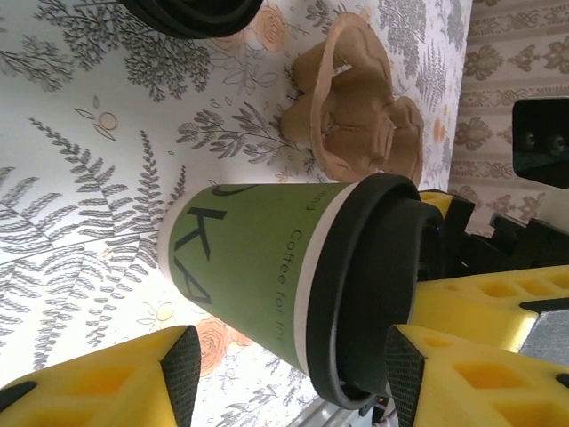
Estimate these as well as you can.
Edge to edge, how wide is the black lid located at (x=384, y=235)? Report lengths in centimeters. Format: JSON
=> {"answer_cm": 3.0}
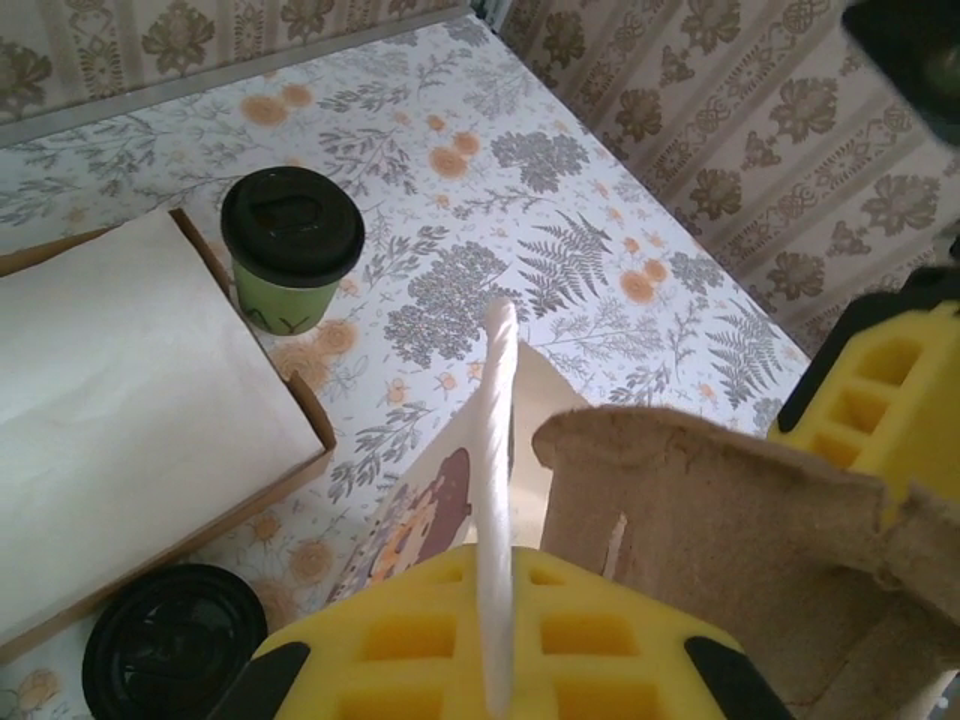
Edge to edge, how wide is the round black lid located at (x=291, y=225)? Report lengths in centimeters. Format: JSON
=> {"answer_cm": 8.6}
